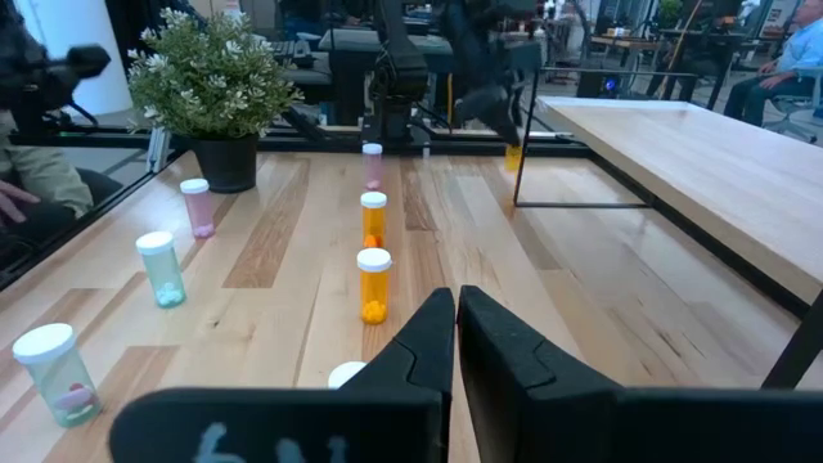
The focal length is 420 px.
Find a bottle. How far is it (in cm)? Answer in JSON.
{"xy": [156, 243], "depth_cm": 33.2}
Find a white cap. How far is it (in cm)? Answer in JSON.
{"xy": [46, 341], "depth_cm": 23.2}
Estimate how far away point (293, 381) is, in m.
0.295
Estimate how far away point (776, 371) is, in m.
0.186
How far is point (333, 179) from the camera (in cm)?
63.0
